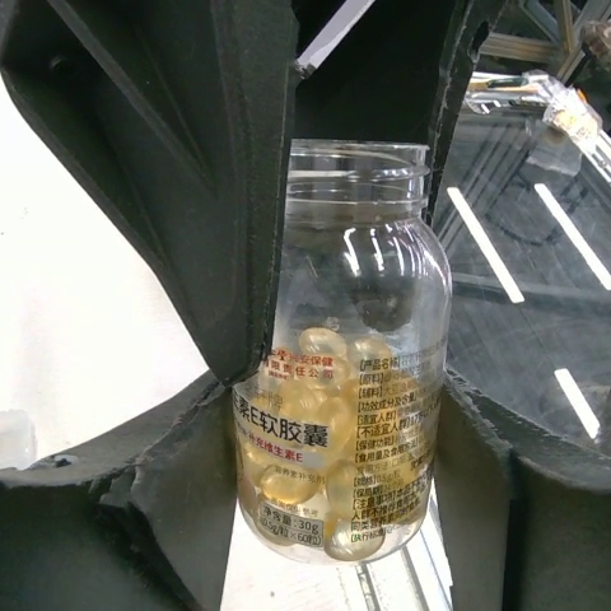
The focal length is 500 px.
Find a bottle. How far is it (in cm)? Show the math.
Location: (337, 413)
Opposite edges: (318, 562), (365, 143)
Size in pixels = sqrt((365 - 318)^2 + (562 - 143)^2) = 422 px
Real size: about 9.0 cm
Depth = focal length * real size / size in pixels = 500 * 9.0 / 422 = 10.7 cm
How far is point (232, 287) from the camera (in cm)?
8.8
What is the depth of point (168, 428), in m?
0.091
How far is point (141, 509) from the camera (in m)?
0.070
